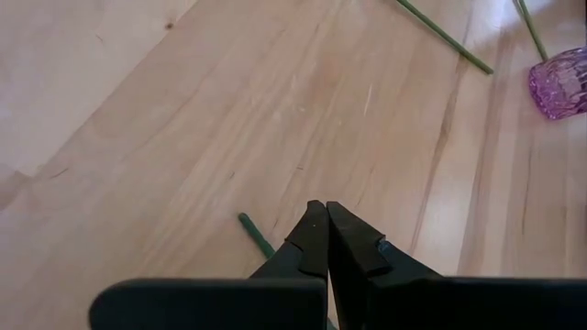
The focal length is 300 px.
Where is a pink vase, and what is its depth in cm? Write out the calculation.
Location: (559, 74)
Edges: (558, 55), (558, 118)
Span in the image = 118 - 55 = 63 px
True span ≈ 6.8 cm
Distance = focal length × true span / span in the image = 300 × 6.8 / 63 = 32.4 cm
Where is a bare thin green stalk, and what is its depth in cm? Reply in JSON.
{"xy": [426, 21], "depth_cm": 25.9}
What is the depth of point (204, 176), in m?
0.144
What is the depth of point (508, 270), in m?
0.240
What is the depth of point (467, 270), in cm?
21.7
